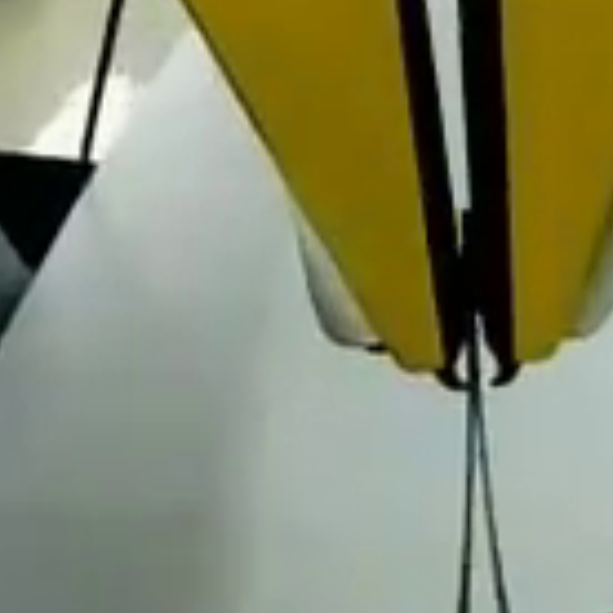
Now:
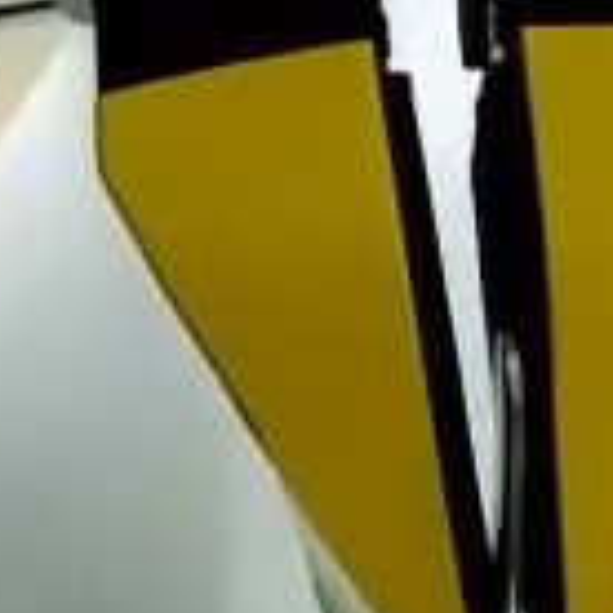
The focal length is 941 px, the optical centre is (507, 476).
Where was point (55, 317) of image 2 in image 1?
[245, 238]
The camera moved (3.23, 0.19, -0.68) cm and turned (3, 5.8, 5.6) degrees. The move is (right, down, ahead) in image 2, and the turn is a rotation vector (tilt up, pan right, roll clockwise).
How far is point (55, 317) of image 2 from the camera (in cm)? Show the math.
Match in image 1: (245, 238)
Lens distortion: too large to triangulate
Depth by eye ≈ 28.7 cm
